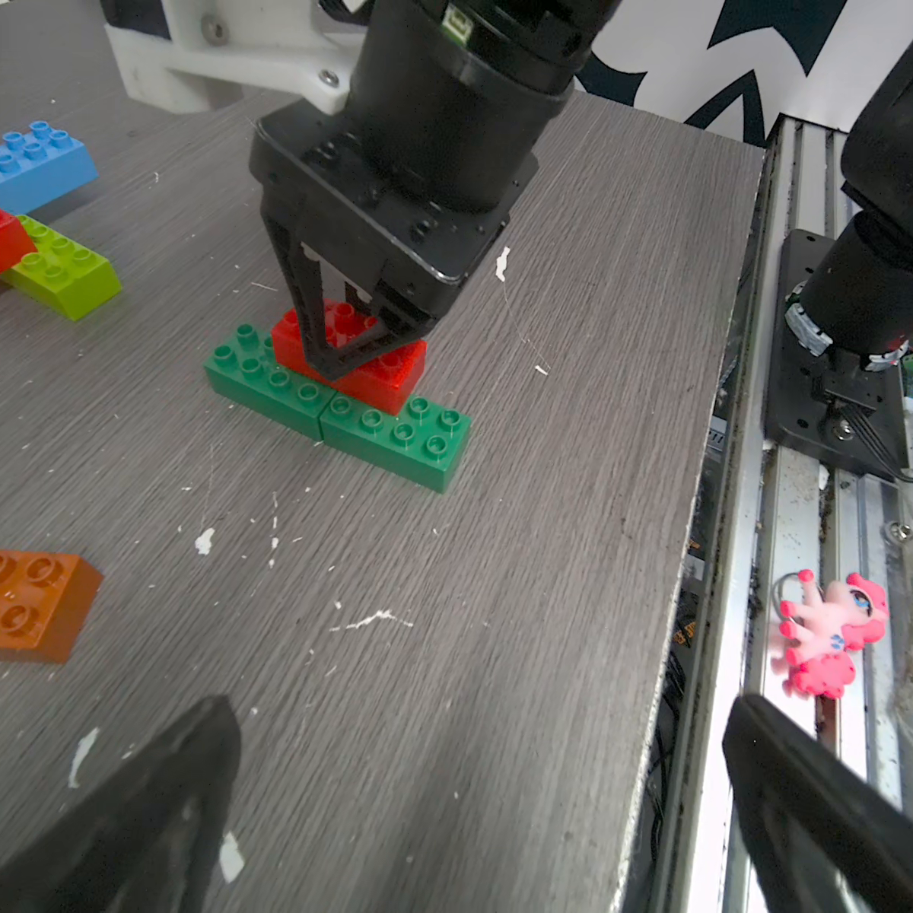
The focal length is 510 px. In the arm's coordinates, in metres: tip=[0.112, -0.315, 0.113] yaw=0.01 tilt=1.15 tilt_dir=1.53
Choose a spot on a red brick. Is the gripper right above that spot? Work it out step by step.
Red brick: at (400, 375)
Going straight down, the gripper lands at: (442, 794)
Offset right in the picture ≈ -0.026 m
Offset up in the picture ≈ 0.144 m
Picture right, in the arm's axes = (cos(yaw), sin(yaw)) = (cos(0.01), sin(0.01)) = (1.000, 0.010)
Picture up, in the arm's axes = (-sin(yaw), cos(yaw)) = (-0.010, 1.000)
Move = offset right · picture right + offset up · picture up = -0.026 · (1.000, 0.010) + 0.144 · (-0.010, 1.000) = (-0.027, 0.144) m
Target = tip + move = (0.112, -0.315) + (-0.027, 0.144) = (0.085, -0.171) m
Length of the move = √((-0.027)² + 0.144²) = 0.147 m
Lined up (within 0.02 m)? 0.147 ≥ 0.02, so no
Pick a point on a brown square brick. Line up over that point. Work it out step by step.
Brown square brick: at (20, 606)
Going straight down, the gripper lands at: (442, 794)
Offset right in the picture ≈ -0.147 m
Offset up in the picture ≈ 0.046 m
Picture right, in the arm's axes = (cos(yaw), sin(yaw)) = (cos(0.01), sin(0.01)) = (1.000, 0.010)
Picture up, in the arm's axes = (-sin(yaw), cos(yaw)) = (-0.010, 1.000)
Move = offset right · picture right + offset up · picture up = -0.147 · (1.000, 0.010) + 0.046 · (-0.010, 1.000) = (-0.147, 0.045) m
Target = tip + move = (0.112, -0.315) + (-0.147, 0.045) = (-0.035, -0.270) m
Length of the move = √((-0.147)² + 0.045²) = 0.154 m
Lined up before moving (within 0.02 m)? 0.154 ≥ 0.02, so no
